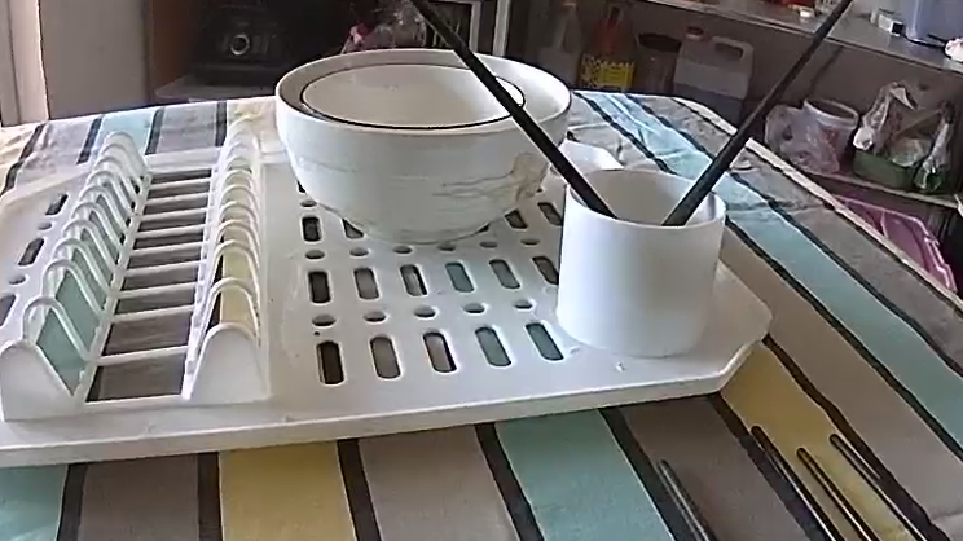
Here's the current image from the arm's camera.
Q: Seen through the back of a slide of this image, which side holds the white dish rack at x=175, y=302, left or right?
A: right
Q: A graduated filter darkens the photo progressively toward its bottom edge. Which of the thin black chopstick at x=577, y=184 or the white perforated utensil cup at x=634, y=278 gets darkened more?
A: the white perforated utensil cup
